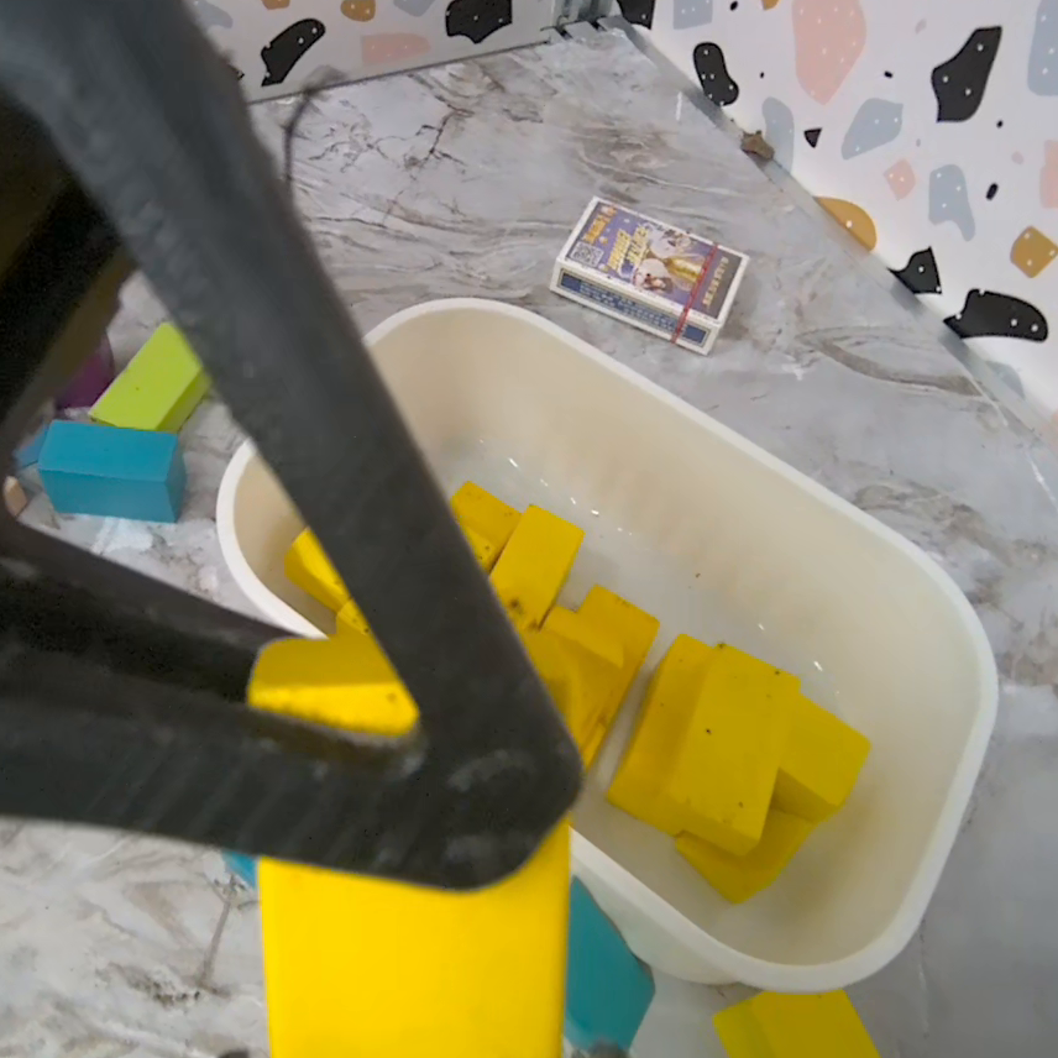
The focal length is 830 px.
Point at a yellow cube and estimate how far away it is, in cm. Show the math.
Location: (823, 760)
Opposite edges: (803, 816), (838, 717)
Size in pixels = sqrt((838 - 803)^2 + (816 - 717)^2) = 105 px
Physical size: about 3.5 cm
Depth = focal length * physical size / size in pixels = 830 * 3.5 / 105 = 27.7 cm
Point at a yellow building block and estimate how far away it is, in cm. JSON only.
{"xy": [799, 1043], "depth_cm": 24.1}
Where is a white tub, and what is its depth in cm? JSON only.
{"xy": [724, 544], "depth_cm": 33.0}
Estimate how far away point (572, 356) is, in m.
0.33
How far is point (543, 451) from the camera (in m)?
0.36
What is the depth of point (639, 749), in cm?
27.6
